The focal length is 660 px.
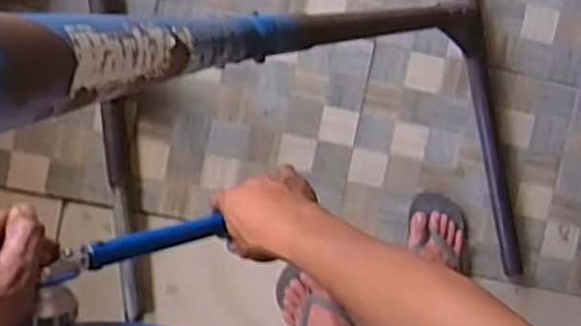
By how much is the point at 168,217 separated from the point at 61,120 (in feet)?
0.824

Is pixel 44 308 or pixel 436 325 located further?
pixel 44 308

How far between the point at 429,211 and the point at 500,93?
258 mm

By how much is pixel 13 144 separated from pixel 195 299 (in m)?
0.427

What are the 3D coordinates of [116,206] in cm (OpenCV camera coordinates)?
(-30.4, 7.6, 126.5)

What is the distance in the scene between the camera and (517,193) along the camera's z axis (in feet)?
3.958

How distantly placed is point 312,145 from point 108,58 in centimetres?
94.6

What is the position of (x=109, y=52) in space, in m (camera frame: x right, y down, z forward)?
(-0.075, -0.047, 0.294)

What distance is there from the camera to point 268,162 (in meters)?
1.241

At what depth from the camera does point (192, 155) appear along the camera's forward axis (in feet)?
4.152

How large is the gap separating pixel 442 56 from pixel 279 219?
717 mm

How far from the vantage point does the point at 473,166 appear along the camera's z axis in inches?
47.33

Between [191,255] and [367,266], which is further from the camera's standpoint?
[191,255]

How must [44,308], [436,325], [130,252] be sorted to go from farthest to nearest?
[130,252] > [44,308] > [436,325]

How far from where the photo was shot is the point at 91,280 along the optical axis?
124.8 centimetres

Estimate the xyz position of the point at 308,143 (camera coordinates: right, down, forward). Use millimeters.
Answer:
(36, -37, 1230)

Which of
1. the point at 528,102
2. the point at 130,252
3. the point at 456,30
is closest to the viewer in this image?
the point at 130,252

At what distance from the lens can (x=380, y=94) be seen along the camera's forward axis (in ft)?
3.956

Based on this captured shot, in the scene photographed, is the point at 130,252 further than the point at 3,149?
No

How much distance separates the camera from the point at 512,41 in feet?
3.805

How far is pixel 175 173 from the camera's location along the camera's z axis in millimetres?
1275

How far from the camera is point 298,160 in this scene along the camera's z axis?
1239 mm

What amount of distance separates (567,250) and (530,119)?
0.876 ft
